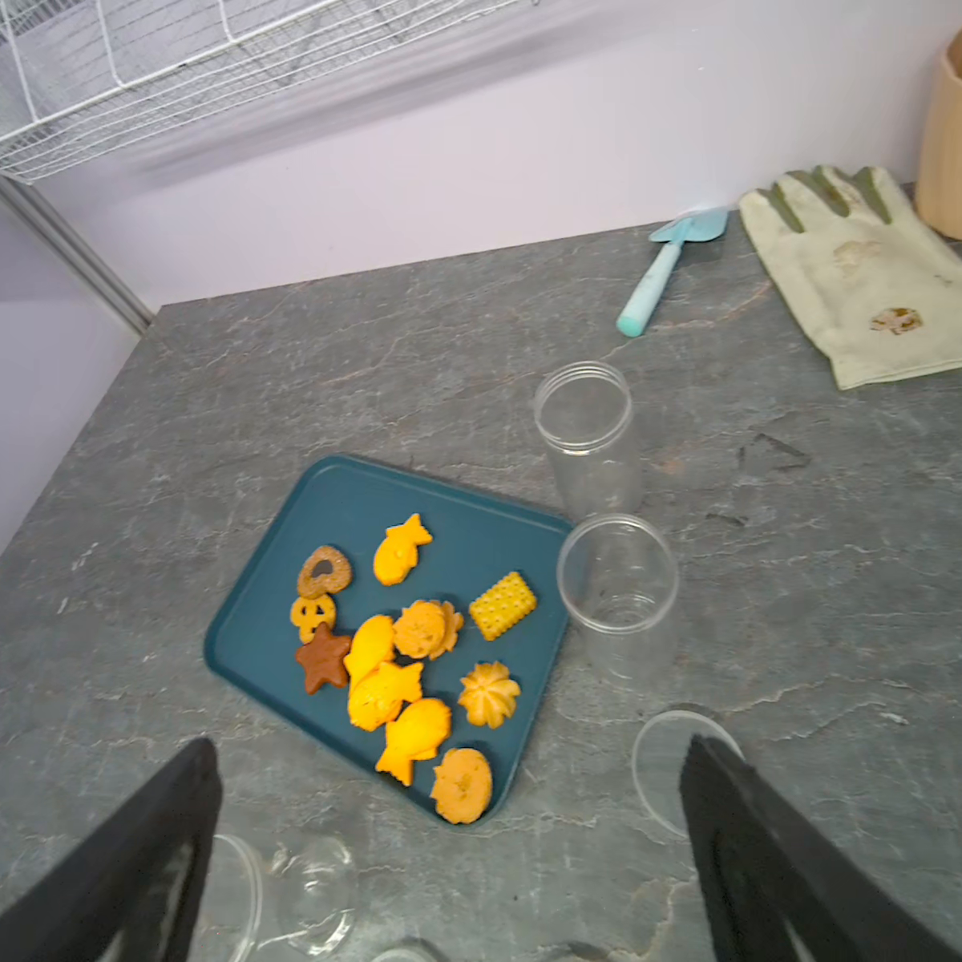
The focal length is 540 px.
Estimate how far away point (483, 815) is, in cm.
35.2
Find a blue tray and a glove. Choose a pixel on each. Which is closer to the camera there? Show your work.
Blue tray: at (351, 495), depth ≈ 54.8 cm
Glove: at (891, 305), depth ≈ 45.4 cm
Compare the depths: 45.4 < 54.8
Closer to the camera: glove
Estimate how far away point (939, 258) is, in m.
0.457
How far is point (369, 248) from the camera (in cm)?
71.7
